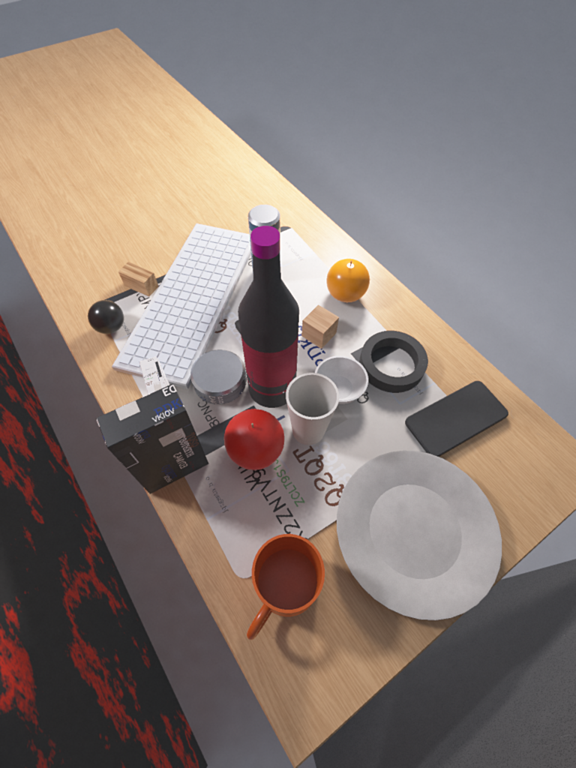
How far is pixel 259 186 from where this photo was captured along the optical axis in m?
0.956

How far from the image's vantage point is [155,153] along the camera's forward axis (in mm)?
1016

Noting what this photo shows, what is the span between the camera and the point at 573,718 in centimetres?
40.0

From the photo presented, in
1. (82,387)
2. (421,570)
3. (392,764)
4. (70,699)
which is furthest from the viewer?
(82,387)

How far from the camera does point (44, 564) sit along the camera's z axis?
0.838 meters

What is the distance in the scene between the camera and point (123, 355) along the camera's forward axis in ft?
2.293

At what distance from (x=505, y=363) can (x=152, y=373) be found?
59.79 inches

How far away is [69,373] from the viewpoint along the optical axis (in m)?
1.663

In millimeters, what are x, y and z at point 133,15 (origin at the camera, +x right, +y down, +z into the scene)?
(-1188, -2829, 3309)

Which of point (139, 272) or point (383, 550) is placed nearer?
point (383, 550)

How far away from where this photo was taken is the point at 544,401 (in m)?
1.615

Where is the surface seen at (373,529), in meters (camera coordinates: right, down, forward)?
(0.114, 0.194, 0.576)

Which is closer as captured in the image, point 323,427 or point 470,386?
point 323,427

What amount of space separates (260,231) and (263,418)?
0.812 feet

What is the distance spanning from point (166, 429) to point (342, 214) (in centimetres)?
193.2

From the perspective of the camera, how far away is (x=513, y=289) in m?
1.903

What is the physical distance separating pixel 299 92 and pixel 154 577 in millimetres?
2874
